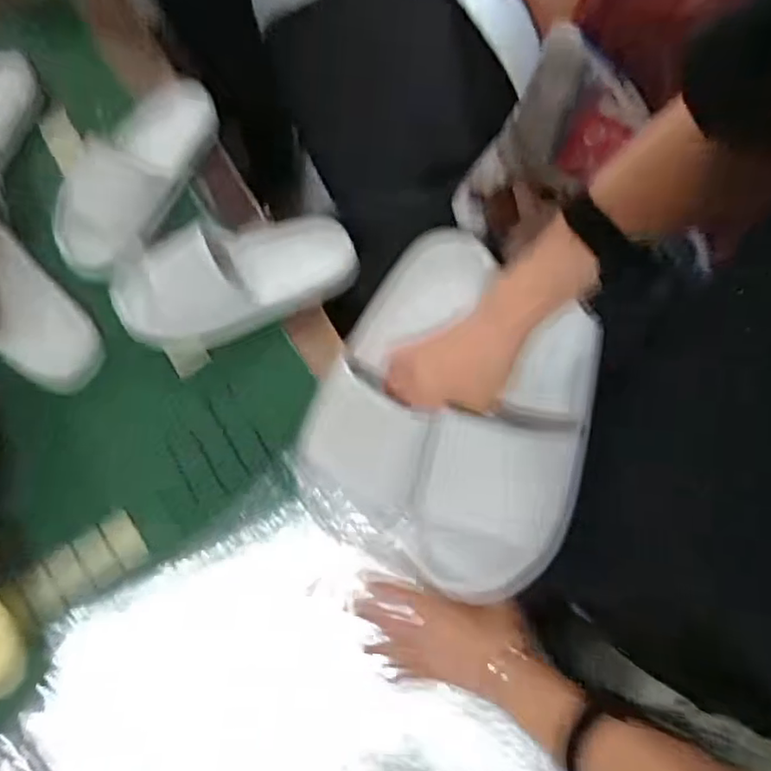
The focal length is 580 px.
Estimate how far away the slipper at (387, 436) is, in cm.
48.1
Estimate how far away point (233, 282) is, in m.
0.610
